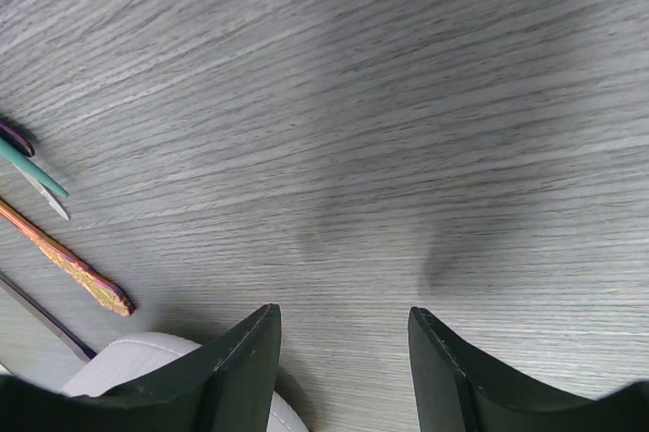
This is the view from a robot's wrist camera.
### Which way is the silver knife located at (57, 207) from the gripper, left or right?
left

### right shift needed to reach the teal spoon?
No.

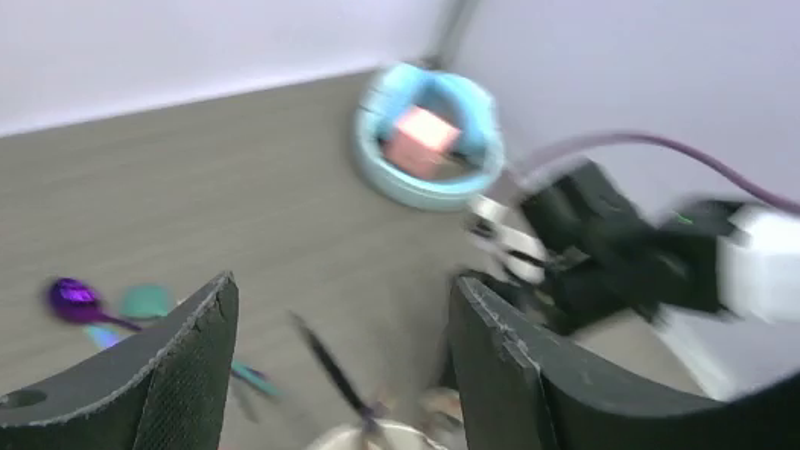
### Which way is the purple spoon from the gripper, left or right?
left

